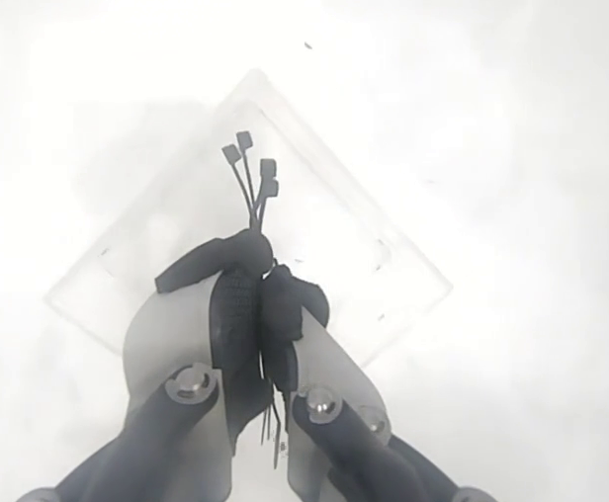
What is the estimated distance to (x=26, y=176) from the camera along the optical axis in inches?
6.12

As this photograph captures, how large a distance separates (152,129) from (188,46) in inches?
1.21

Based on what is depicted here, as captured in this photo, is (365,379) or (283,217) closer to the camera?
(365,379)

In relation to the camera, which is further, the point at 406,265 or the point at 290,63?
the point at 406,265

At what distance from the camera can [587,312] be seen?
215mm

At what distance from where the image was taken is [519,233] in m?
0.198

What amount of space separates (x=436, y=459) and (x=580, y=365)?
0.271ft

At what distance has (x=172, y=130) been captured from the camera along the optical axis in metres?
0.162

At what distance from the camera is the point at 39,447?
17.9 centimetres

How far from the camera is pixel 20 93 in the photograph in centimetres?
15.0

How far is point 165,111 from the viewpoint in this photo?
160 millimetres

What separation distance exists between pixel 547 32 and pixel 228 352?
0.167 metres

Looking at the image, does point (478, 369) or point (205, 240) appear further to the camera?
point (478, 369)

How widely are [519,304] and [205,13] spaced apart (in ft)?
0.577

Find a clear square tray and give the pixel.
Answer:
[388,254]

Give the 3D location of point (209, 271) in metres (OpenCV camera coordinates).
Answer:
(-0.028, 0.006, 0.122)

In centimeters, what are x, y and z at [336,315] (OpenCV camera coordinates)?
(1.3, 2.9, 19.2)

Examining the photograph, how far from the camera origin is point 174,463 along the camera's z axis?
0.249 ft
